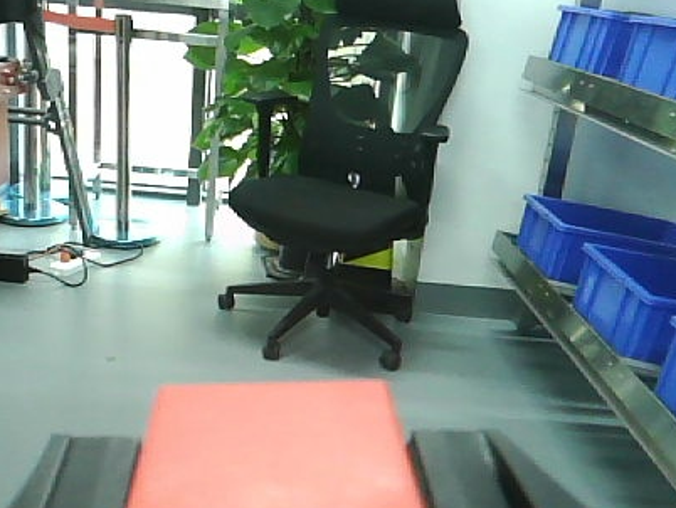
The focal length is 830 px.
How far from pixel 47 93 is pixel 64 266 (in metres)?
0.712

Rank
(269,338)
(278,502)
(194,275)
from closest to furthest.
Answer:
(278,502) → (269,338) → (194,275)

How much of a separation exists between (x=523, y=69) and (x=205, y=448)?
2716 millimetres

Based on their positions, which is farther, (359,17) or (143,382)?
(359,17)

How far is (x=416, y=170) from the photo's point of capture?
2.697 m

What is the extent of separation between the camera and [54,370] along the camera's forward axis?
225.8 cm

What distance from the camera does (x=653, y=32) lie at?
190.9cm

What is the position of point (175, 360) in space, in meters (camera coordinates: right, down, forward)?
(-0.473, 0.312, 2.396)

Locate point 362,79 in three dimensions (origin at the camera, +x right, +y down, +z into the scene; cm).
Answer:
(7.7, -56.6, 272.4)

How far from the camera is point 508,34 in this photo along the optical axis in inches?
104.61

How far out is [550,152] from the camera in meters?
2.709

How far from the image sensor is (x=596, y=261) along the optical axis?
79.17 inches

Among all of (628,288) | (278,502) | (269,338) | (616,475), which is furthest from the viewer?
(269,338)

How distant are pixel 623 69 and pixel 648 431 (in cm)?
88.9

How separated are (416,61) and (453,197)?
0.484 m

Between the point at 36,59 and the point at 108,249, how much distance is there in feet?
3.216

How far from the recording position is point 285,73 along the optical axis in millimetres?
3034

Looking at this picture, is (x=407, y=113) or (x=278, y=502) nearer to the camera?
(x=278, y=502)

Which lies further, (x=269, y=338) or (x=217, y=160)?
(x=217, y=160)

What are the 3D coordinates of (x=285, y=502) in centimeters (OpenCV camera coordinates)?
(-0.5, 2.6, 8.5)

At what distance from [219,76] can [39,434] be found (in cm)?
172.6

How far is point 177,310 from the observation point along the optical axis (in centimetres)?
275.5

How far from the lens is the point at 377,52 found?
8.823 ft
